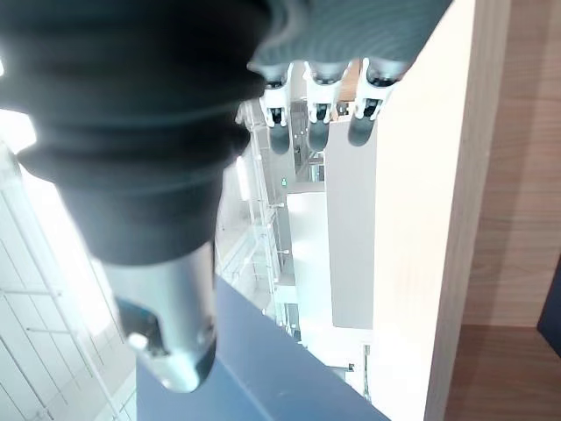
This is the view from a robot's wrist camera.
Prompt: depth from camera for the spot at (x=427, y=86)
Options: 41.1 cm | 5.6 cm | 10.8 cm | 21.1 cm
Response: 21.1 cm

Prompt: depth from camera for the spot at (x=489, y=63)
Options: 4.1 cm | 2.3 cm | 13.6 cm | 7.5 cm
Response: 13.6 cm

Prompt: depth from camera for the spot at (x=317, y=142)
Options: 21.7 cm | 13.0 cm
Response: 21.7 cm

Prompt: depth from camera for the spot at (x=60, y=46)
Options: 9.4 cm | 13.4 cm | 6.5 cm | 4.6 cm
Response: 4.6 cm

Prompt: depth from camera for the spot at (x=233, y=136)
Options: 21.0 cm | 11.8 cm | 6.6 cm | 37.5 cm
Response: 6.6 cm

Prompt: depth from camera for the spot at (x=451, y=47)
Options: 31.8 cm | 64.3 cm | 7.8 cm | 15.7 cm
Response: 15.7 cm

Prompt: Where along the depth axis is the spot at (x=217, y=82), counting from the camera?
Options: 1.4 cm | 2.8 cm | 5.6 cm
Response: 5.6 cm

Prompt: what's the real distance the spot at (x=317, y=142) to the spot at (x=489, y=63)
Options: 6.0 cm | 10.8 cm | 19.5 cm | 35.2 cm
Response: 10.8 cm

